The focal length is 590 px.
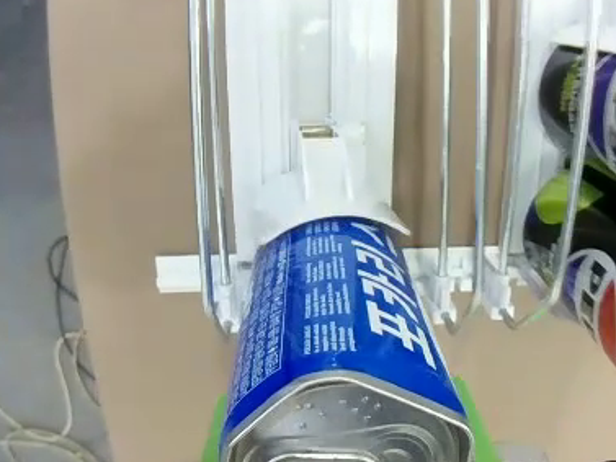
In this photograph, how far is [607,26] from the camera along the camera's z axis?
0.627 ft

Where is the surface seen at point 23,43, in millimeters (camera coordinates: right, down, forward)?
(-594, -394, 1098)

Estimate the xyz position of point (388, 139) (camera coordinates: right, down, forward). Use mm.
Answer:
(32, -37, 233)

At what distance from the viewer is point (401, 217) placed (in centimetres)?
24.9

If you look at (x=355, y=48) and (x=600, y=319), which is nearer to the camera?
(x=600, y=319)

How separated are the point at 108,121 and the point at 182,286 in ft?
0.259

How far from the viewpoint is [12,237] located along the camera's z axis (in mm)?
1235

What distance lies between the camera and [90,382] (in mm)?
1360

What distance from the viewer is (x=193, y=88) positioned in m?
0.226

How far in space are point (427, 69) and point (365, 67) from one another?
0.085ft

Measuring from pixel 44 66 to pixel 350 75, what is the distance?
3.580ft

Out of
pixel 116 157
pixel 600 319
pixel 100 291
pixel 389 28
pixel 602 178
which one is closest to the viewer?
pixel 600 319

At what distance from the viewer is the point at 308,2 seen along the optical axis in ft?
0.703

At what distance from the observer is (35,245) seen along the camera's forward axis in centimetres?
124.1

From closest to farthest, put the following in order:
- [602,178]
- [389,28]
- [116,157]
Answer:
[602,178] < [389,28] < [116,157]

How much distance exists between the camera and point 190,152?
0.783 ft

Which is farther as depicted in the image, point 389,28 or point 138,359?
point 138,359

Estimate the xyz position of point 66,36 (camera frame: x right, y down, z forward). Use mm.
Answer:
(-99, -80, 220)

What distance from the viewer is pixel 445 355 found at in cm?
27.8

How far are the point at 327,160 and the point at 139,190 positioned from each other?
0.088 meters

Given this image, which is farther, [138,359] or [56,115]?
[138,359]

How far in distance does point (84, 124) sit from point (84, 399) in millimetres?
1323

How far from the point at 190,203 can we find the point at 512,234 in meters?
0.140
